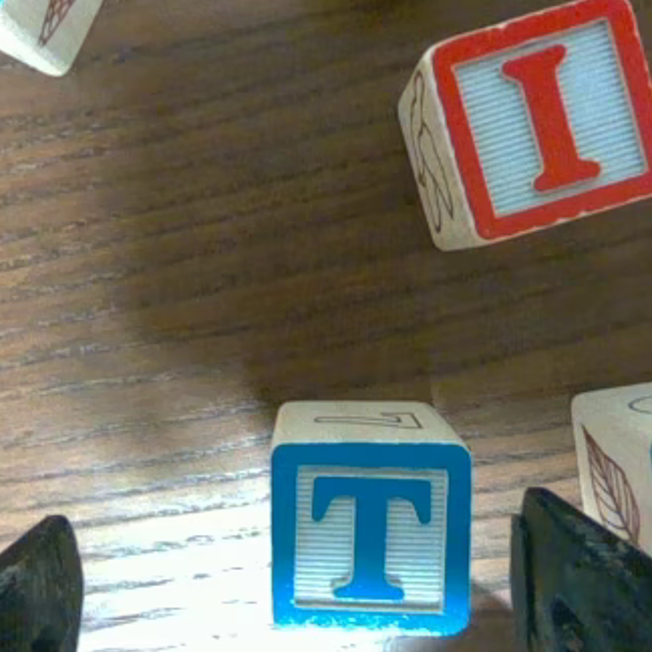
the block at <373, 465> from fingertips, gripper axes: right: 14 millimetres; up: 12 millimetres; forward: 7 millimetres
